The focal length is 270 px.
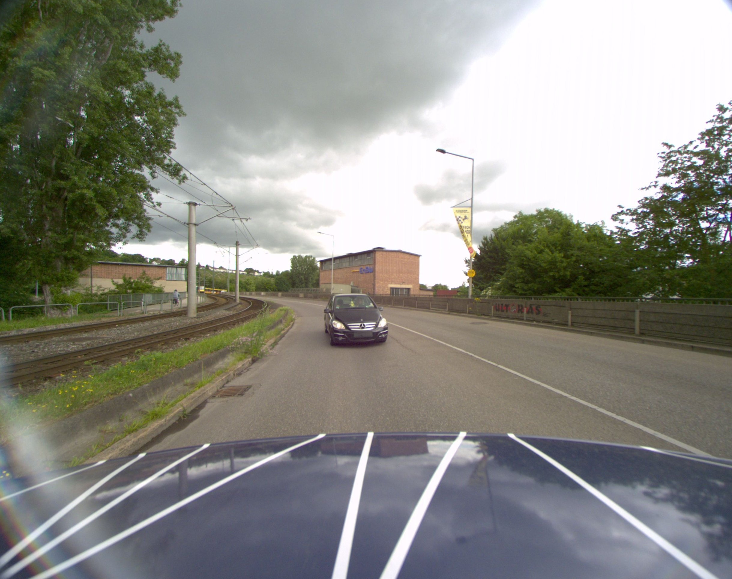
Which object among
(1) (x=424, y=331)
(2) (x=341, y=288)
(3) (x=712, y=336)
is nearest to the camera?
(3) (x=712, y=336)

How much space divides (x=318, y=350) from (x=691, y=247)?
16285 mm

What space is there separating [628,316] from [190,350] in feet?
40.1

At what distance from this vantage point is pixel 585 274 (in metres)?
16.4

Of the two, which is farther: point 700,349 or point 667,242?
point 667,242

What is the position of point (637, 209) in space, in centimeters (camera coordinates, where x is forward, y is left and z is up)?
(1233, -1246, 364)

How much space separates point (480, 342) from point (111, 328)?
14924mm

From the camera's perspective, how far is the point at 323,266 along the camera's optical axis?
216 ft

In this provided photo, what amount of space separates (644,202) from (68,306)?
2814 centimetres

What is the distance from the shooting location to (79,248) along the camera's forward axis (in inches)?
640

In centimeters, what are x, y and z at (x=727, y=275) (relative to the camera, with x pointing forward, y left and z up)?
(1029, -1403, 51)

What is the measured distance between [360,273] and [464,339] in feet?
141

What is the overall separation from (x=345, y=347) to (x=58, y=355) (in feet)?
25.8

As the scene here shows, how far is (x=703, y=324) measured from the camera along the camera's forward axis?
244 inches

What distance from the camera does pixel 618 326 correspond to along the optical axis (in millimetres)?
8036

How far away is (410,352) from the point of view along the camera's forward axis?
25.1 ft

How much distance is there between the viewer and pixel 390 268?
49.4 meters

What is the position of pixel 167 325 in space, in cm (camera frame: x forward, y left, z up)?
(1285, 920, -169)

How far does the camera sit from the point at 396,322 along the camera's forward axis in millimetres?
14750

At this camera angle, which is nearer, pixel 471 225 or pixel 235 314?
pixel 471 225

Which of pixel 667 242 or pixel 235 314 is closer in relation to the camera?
pixel 667 242

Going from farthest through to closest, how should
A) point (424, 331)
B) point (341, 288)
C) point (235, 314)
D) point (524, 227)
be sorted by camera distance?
1. point (341, 288)
2. point (524, 227)
3. point (235, 314)
4. point (424, 331)

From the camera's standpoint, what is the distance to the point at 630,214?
40.3 feet
